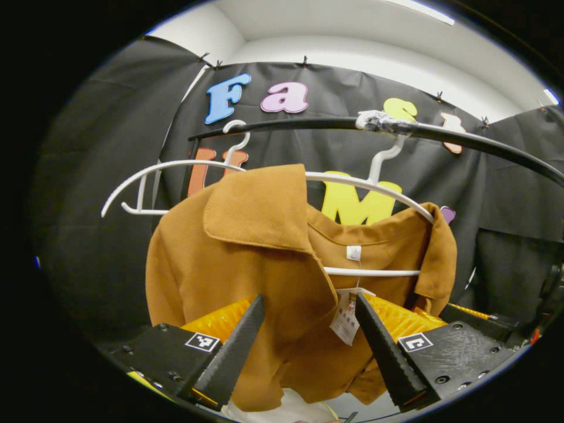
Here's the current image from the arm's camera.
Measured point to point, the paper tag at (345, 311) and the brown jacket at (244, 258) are 11.2 cm apart.
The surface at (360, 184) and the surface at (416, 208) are 6.8 cm apart.
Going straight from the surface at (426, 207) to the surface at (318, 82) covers 84.3 cm.
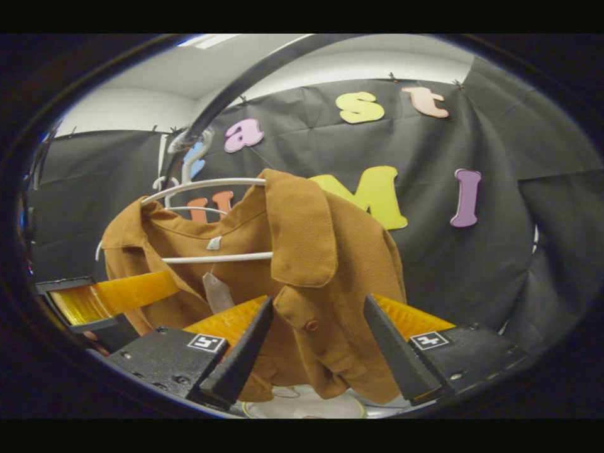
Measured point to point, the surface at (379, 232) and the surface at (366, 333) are 10.8 cm apart.
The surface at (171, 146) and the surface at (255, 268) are 18.7 cm apart.
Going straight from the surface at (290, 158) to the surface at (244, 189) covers 22.0 cm.
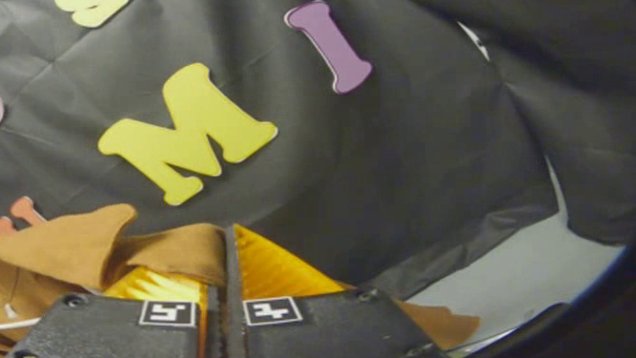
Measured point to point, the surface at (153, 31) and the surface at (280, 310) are 67.5 cm apart.
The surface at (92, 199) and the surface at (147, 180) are 13.6 cm apart.
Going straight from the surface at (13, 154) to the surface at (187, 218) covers 45.7 cm.
